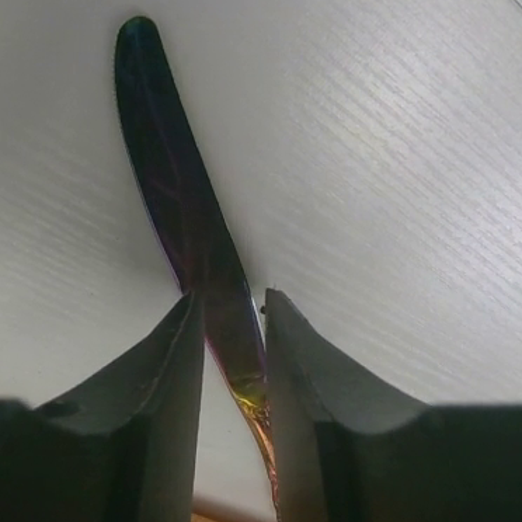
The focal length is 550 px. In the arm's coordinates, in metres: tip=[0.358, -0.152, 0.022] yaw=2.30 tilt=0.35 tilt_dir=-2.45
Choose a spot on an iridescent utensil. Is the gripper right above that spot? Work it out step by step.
Iridescent utensil: at (169, 167)
Spot straight below the gripper: (232, 299)
Offset right in the image ≈ -0.014 m
Offset up in the image ≈ 0.040 m
Image right, in the arm's axes = (cos(yaw), sin(yaw)) = (cos(2.30), sin(2.30)) = (-0.666, 0.746)
Image up, in the arm's axes = (-sin(yaw), cos(yaw)) = (-0.746, -0.666)
Move = offset right * image right + offset up * image up = -0.014 * (-0.666, 0.746) + 0.040 * (-0.746, -0.666) = (-0.021, -0.037) m
Target = tip + move = (0.358, -0.152) + (-0.021, -0.037) = (0.337, -0.189) m
Distance to move = sqrt((-0.021)^2 + (-0.037)^2) = 0.043 m
Lined up (within 0.02 m)? 0.043 >= 0.02, so no
